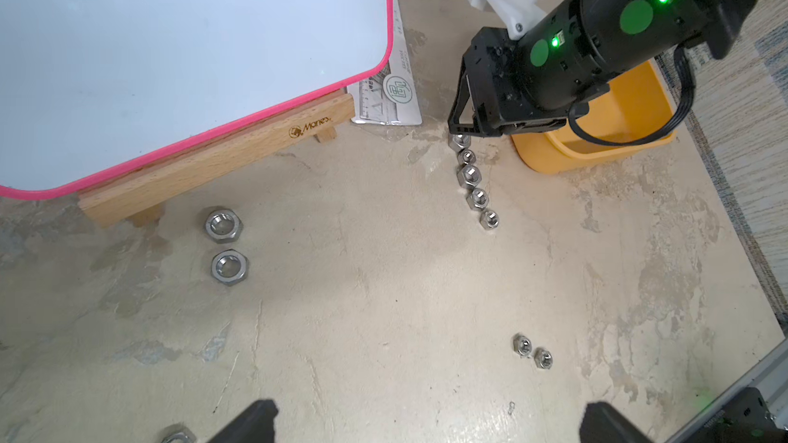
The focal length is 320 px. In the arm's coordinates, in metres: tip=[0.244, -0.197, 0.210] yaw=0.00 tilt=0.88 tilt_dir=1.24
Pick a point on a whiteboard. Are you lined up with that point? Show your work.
Whiteboard: at (144, 53)
Where the gripper would land if it went straight down: (351, 382)
Error right in the picture ≈ -0.141 m
Error up in the picture ≈ 0.166 m
Picture right, in the arm's axes = (cos(yaw), sin(yaw)) = (cos(0.00), sin(0.00)) = (1.000, 0.000)
Picture up, in the arm's axes = (-sin(yaw), cos(yaw)) = (0.000, 1.000)
Move = error right · picture right + error up · picture up = -0.141 · (1.000, 0.000) + 0.166 · (0.000, 1.000) = (-0.141, 0.166) m
New position = tip + move = (0.244, -0.197) + (-0.141, 0.166) = (0.103, -0.031) m
Distance to move = √((-0.141)² + 0.166²) = 0.218 m
Lined up (within 0.02 m)? 0.218 ≥ 0.02, so no
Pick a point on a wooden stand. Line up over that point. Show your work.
Wooden stand: at (131, 196)
Where the gripper would land if it went straight down: (351, 382)
Error right in the picture ≈ -0.150 m
Error up in the picture ≈ 0.105 m
Picture right, in the arm's axes = (cos(yaw), sin(yaw)) = (cos(0.00), sin(0.00)) = (1.000, 0.000)
Picture up, in the arm's axes = (-sin(yaw), cos(yaw)) = (0.000, 1.000)
Move = error right · picture right + error up · picture up = -0.150 · (1.000, 0.000) + 0.105 · (0.000, 1.000) = (-0.150, 0.105) m
New position = tip + move = (0.244, -0.197) + (-0.150, 0.105) = (0.094, -0.092) m
Distance to move = √((-0.150)² + 0.105²) = 0.183 m
Lined up before moving (within 0.02 m)? 0.183 ≥ 0.02, so no
